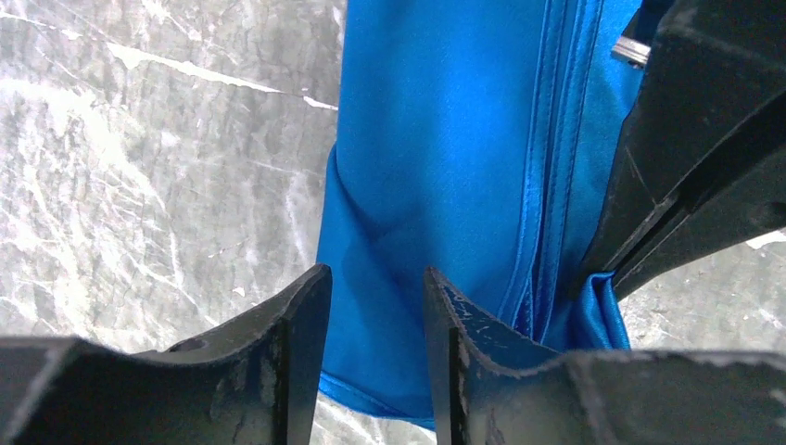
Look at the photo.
I need to know whether the cloth at x=489, y=93 is less than 4 cm from the hand's fingertips. (yes/no)

No

